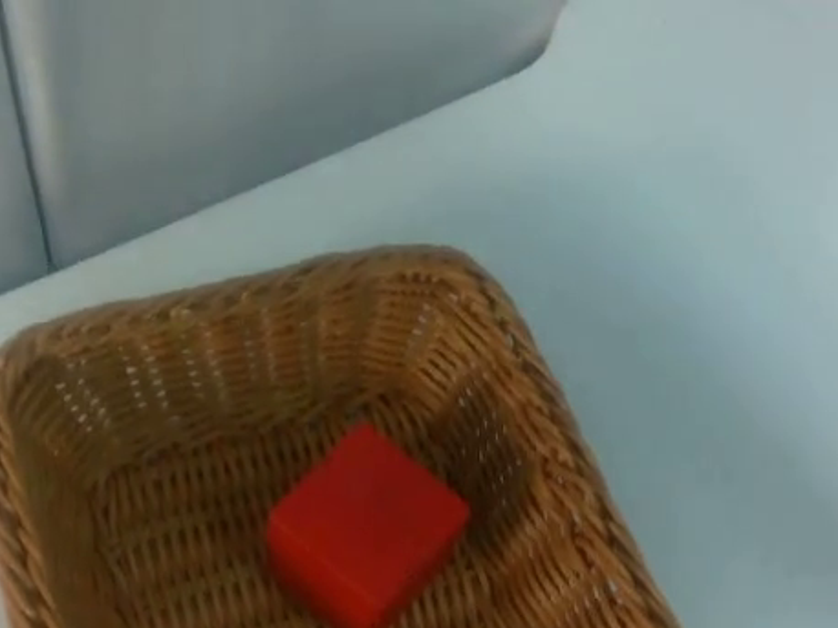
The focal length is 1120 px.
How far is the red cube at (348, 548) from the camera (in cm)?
39.4
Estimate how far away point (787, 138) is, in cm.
54.7
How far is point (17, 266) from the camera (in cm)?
49.6
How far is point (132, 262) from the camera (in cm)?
47.6
